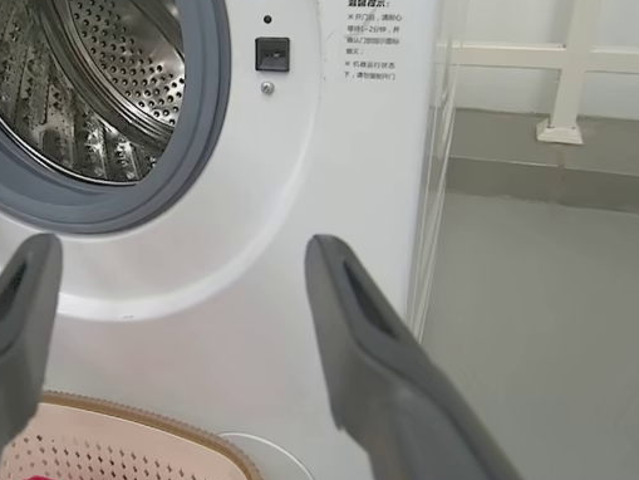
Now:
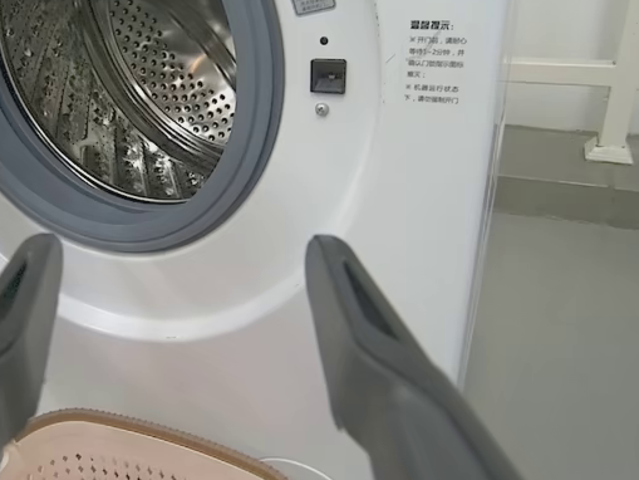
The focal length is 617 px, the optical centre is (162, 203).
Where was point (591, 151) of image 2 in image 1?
[543, 132]
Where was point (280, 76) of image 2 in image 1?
[226, 54]
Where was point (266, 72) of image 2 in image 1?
[213, 51]
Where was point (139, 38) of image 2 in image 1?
[98, 22]
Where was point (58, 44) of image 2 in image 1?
[15, 28]
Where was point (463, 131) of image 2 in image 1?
[400, 106]
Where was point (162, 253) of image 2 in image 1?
[118, 233]
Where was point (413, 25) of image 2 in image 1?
[351, 3]
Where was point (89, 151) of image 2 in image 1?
[49, 136]
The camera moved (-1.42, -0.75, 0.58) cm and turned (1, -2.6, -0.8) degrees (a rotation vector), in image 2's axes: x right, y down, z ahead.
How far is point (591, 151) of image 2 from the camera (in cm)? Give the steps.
Match in image 1: (543, 132)
Lens distortion: too large to triangulate
Estimated depth ≈ 110.9 cm
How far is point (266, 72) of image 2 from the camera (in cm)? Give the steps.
Match in image 1: (213, 51)
Lens distortion: small
With the camera's turn undone = (213, 51) rotated by (-1, 2.6, 0.8) degrees = (243, 63)
Parallax in x = 243 - 266 = -23 px
Pixels from centre = 243 - 162 = 81 px
Depth = (focal length × move right - pixels from centre × move ahead) / parallax = (617 × (-1.42) - 81 × 0.58) / (-23) = (-876.14 - 46.98) / (-23) = -923.12 / (-23) = 40.1 cm
